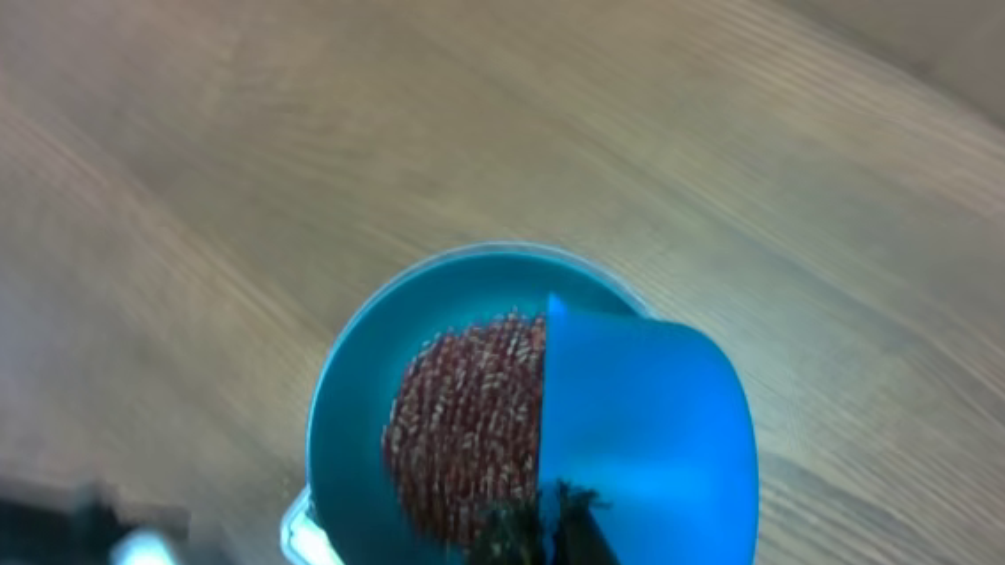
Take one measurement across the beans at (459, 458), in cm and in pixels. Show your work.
True span ≈ 10.8 cm
Opposite edges: (453, 542), (469, 328)
Apparent span = √((469 − 453)² + (542 − 328)²) = 215 px
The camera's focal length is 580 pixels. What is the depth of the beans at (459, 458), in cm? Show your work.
Distance = focal length × true span ÷ apparent span = 580 × 10.8 ÷ 215 = 29.1 cm
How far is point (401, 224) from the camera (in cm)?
37.4
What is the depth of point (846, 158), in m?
0.37
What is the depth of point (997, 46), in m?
0.34
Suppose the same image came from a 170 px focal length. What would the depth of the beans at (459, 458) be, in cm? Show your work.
Distance = focal length × true span ÷ apparent span = 170 × 10.8 ÷ 215 = 8.5 cm
